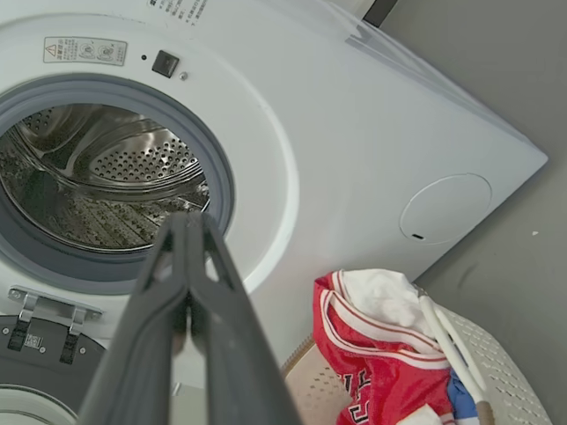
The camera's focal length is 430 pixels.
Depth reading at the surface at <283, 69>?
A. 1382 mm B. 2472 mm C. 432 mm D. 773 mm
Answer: C.
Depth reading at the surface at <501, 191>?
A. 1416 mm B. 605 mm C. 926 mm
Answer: B.
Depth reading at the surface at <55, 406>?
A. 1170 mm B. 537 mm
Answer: B.
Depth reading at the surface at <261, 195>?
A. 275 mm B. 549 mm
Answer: B.
